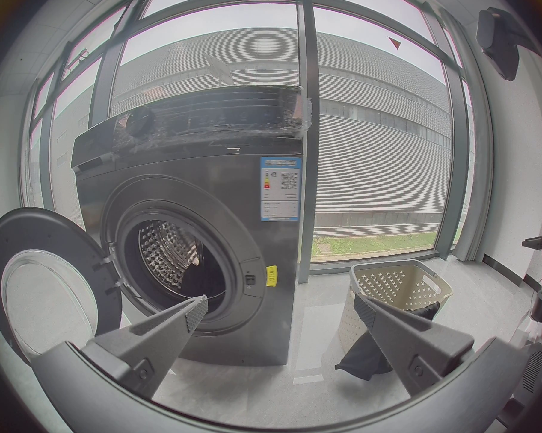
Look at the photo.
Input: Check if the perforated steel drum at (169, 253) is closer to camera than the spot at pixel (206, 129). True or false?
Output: false
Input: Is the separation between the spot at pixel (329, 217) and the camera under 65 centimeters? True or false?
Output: false
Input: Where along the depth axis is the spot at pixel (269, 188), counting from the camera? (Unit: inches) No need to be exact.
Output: 10 inches
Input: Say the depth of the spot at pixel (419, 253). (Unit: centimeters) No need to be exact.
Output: 108 centimeters
